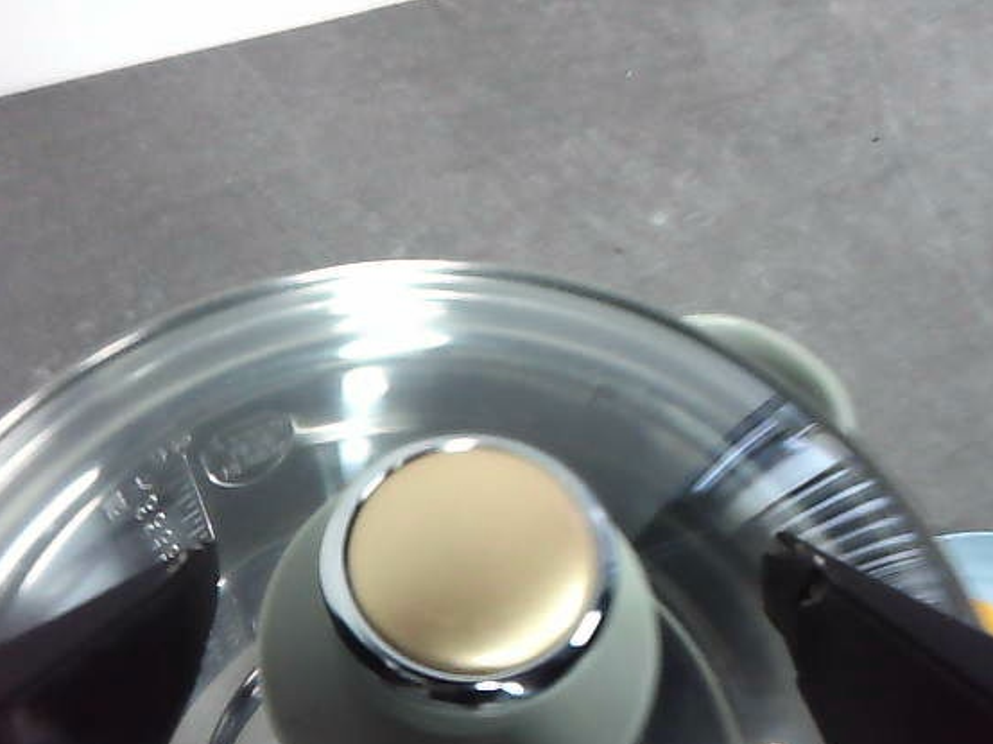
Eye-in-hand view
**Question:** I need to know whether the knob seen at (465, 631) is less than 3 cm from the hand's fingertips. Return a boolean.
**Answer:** true

